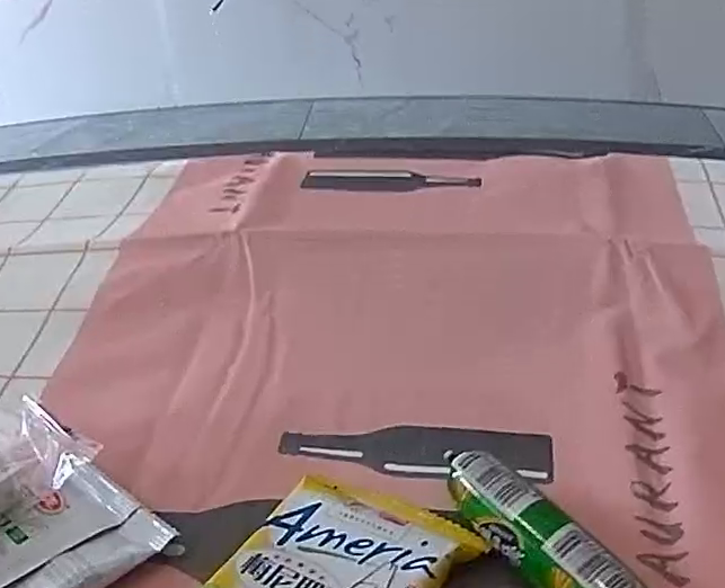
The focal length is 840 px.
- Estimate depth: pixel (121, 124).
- It's 169 cm away.
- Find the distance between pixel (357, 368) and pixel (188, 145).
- Somewhere around 131 cm.
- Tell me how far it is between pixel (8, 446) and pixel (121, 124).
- approx 149 cm
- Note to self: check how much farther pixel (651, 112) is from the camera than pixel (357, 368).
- It's 125 cm farther away.
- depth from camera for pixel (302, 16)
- It's roughly 161 cm from the lens.
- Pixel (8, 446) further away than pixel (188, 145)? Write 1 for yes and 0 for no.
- 0
